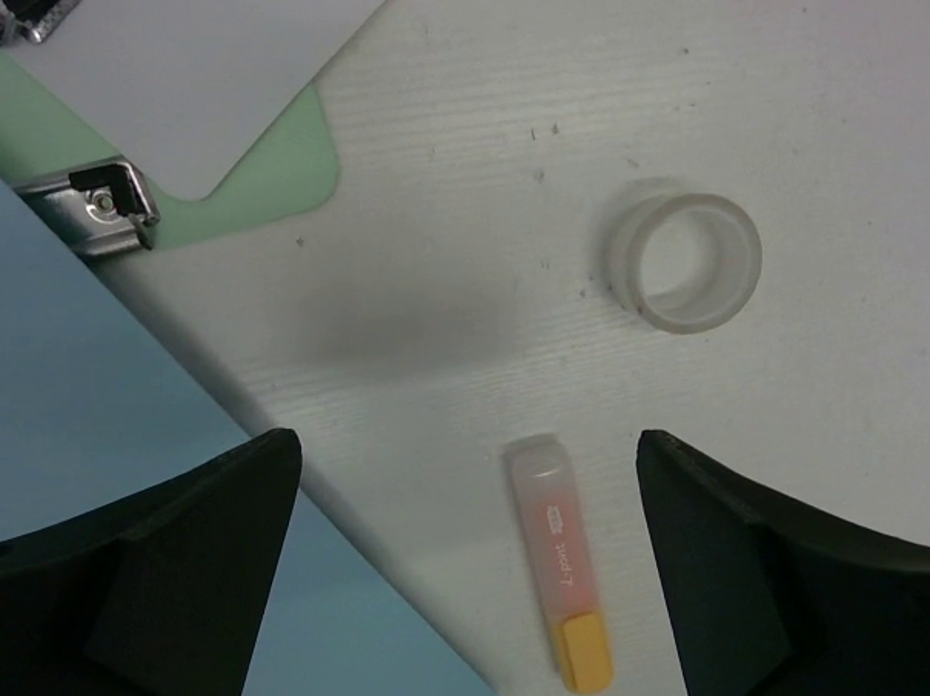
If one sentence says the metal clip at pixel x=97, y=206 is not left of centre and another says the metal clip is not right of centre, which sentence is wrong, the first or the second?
the first
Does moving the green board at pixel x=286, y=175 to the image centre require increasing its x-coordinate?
yes
